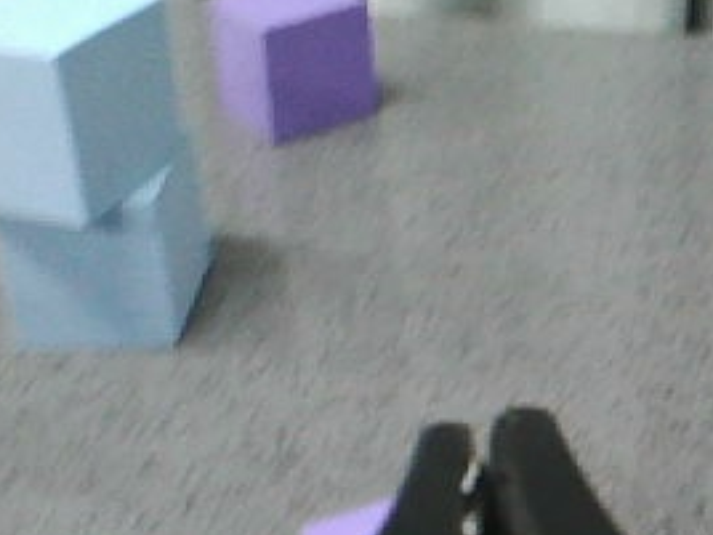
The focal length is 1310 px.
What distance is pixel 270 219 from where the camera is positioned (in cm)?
57.5

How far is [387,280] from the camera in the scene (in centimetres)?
52.3

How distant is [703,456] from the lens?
1.363 feet

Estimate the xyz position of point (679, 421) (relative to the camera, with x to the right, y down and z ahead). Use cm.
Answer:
(10.7, 5.1, 43.1)

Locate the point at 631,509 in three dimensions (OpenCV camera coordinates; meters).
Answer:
(0.083, 0.073, 0.398)

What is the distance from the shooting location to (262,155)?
0.629 m

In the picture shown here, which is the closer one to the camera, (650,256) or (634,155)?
(650,256)

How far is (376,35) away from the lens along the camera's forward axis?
75.7 cm

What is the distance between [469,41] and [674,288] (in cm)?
28.2

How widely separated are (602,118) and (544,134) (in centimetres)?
3.5

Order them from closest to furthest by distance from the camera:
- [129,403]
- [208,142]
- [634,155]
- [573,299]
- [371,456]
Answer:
[371,456], [129,403], [573,299], [634,155], [208,142]

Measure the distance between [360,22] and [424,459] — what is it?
54.5 centimetres

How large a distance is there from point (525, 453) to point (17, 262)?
1.343ft

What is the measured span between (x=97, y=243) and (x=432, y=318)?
0.125 metres

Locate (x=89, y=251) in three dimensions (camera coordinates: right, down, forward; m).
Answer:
(-0.095, -0.006, 0.482)

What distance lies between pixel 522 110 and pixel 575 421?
252mm

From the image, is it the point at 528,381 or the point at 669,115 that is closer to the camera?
the point at 528,381

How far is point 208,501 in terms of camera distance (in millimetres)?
421

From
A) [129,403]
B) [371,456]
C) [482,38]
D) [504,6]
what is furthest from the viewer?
[504,6]

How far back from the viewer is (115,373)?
1.594 feet

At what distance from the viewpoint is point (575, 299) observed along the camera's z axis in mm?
499

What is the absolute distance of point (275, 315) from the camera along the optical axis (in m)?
0.509

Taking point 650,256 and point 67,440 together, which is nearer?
point 67,440
